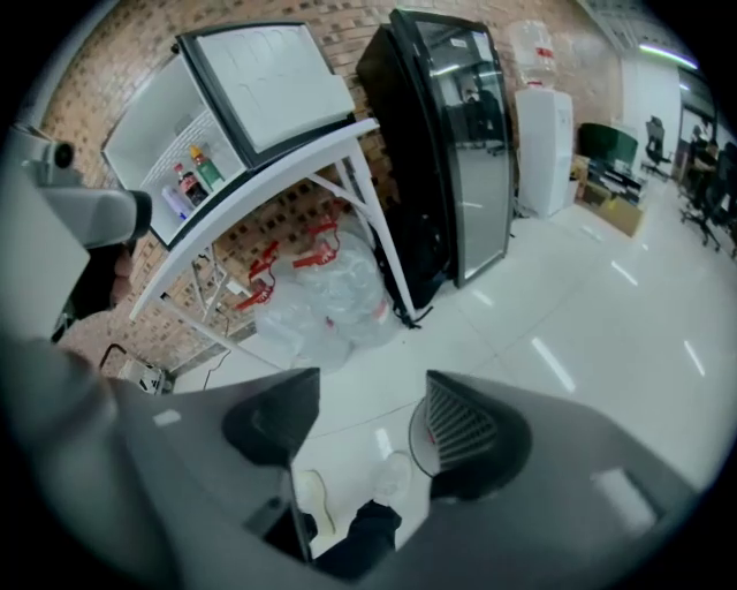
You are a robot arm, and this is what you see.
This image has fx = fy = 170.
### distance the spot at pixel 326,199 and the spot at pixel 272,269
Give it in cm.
approx. 43.9 centimetres

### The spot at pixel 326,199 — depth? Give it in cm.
approx. 79.3 centimetres

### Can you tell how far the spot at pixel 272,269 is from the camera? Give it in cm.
approx. 61.4 centimetres

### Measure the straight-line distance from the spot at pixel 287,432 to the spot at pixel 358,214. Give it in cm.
approx. 81.8 centimetres

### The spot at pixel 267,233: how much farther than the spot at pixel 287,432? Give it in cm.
approx. 74.1 centimetres

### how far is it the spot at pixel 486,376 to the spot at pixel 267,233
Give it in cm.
approx. 117.1 centimetres

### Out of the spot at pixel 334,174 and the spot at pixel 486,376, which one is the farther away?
the spot at pixel 334,174

